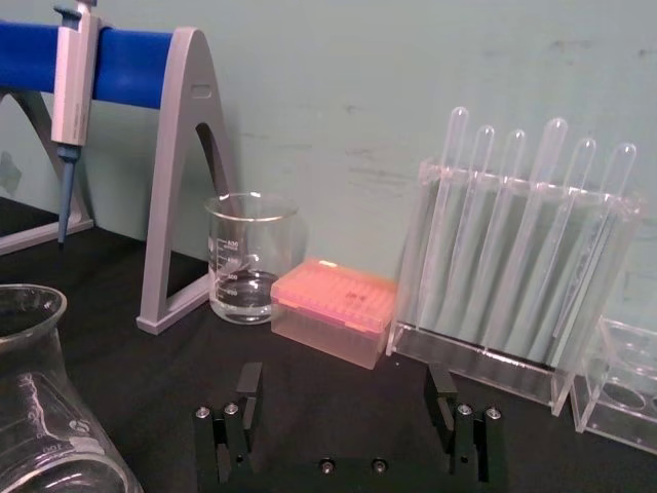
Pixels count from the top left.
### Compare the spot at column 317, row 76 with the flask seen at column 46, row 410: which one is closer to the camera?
The flask seen at column 46, row 410 is closer.

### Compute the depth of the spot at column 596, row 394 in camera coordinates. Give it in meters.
Roughly 0.309 m from the viewpoint.

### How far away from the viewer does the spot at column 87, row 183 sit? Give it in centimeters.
Depth: 59.5 cm.

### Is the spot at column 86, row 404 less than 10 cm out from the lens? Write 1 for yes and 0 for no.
0

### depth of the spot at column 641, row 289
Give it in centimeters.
About 34.4 cm.

